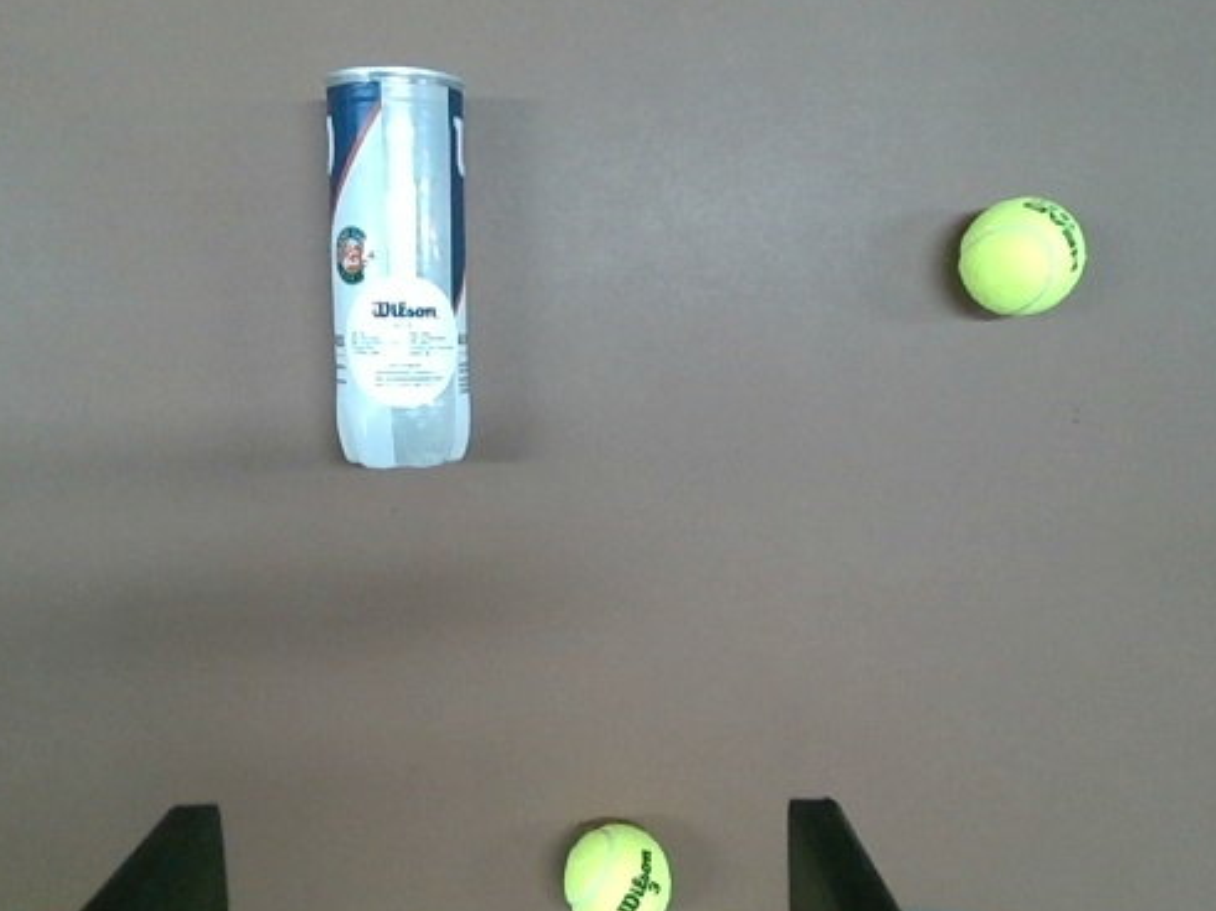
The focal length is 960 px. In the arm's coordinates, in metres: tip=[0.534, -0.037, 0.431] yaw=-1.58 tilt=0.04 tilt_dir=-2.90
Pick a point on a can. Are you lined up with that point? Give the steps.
Can: pixel (397, 117)
Going straight down, the gripper lands at: (539, 455)
Gap right in the image ≈ -0.070 m
Gap up in the image ≈ 0.187 m
Image right, in the arm's axes = (cos(yaw), sin(yaw)) = (cos(-1.58), sin(-1.58)) = (-0.009, -1.000)
Image up, in the arm's axes = (-sin(yaw), cos(yaw)) = (1.000, -0.009)
Move = gap right × image right + gap up × image up = -0.070 × (-0.009, -1.000) + 0.187 × (1.000, -0.009) = (0.188, 0.068) m
Goal = tip + move = (0.534, -0.037) + (0.188, 0.068) = (0.722, 0.031) m
Distance to move = √(0.188² + 0.068²) = 0.200 m
Lined up (within 0.02 m)? 0.200 ≥ 0.02, so no
